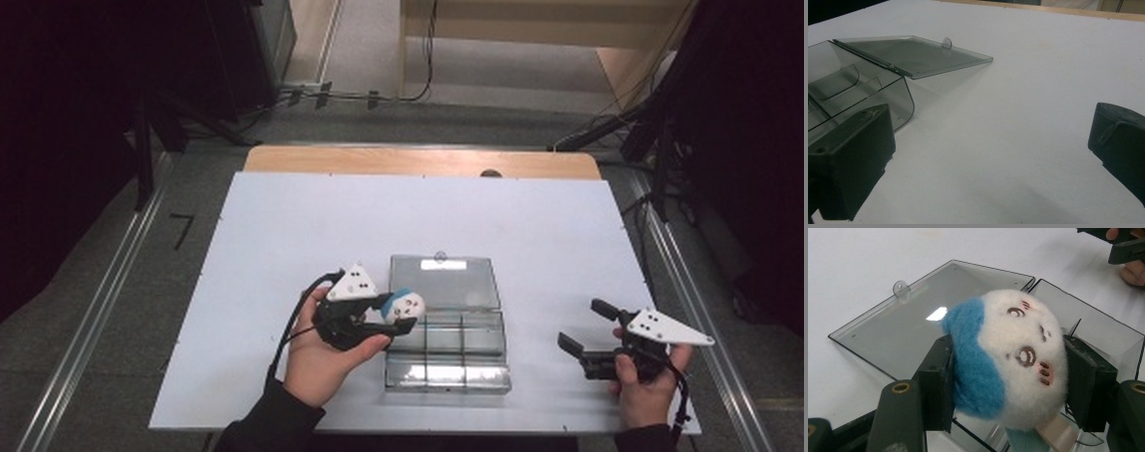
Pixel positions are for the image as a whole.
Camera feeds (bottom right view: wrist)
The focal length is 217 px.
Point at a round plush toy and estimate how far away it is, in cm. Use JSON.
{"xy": [1006, 361], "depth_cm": 8.1}
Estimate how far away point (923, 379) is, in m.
0.07
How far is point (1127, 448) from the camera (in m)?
0.07
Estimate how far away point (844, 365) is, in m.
0.19
